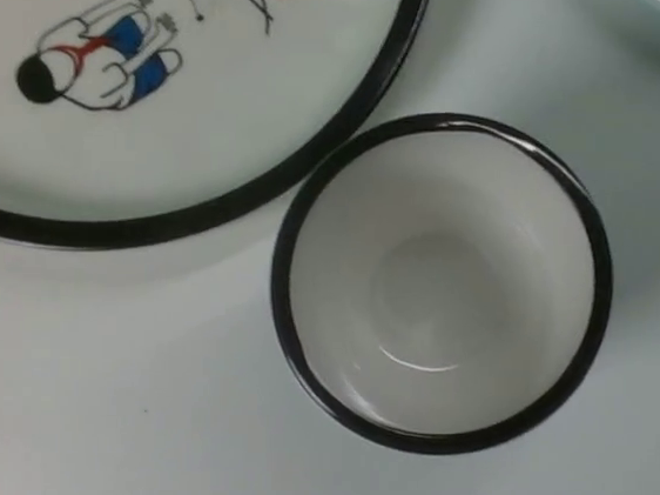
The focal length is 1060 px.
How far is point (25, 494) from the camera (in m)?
0.300
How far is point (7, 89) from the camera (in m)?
0.303
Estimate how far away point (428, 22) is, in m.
0.319
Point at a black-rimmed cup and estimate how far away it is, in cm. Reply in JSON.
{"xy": [440, 260], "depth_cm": 30.4}
